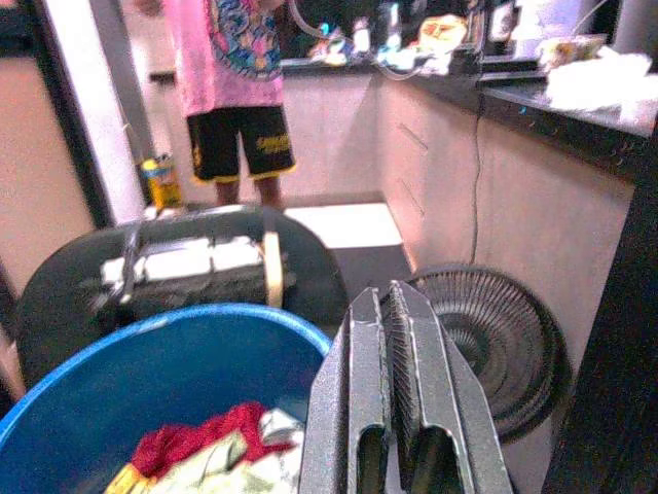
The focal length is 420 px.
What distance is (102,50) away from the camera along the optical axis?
3.568 ft

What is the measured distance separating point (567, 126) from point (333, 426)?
2.147ft

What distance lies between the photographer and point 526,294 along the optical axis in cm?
63.3

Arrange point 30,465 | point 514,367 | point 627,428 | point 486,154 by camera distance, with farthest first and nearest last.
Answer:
point 486,154, point 514,367, point 627,428, point 30,465

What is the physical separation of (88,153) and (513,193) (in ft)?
3.214

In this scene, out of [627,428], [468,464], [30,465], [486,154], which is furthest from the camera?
[486,154]

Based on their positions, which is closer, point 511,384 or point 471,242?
point 511,384

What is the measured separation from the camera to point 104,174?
3.503 ft

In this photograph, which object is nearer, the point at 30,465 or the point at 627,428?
the point at 30,465

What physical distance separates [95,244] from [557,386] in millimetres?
698

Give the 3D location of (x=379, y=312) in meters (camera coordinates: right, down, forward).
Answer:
(0.010, 0.014, 0.092)

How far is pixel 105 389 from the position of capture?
0.446 m

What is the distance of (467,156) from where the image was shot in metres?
1.009

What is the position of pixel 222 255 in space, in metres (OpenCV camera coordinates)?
(-0.141, 0.010, 0.530)

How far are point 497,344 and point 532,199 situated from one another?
263mm

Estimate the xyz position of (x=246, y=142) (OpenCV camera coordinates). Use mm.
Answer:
(-277, -330, 1316)

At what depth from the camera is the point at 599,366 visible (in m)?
0.503

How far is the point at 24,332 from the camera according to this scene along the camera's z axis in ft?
1.665

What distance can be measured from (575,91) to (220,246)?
0.530 m

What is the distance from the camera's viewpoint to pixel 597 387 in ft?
1.664

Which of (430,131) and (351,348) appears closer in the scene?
(351,348)

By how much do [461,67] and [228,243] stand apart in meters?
0.715

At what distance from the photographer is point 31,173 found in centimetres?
88.4
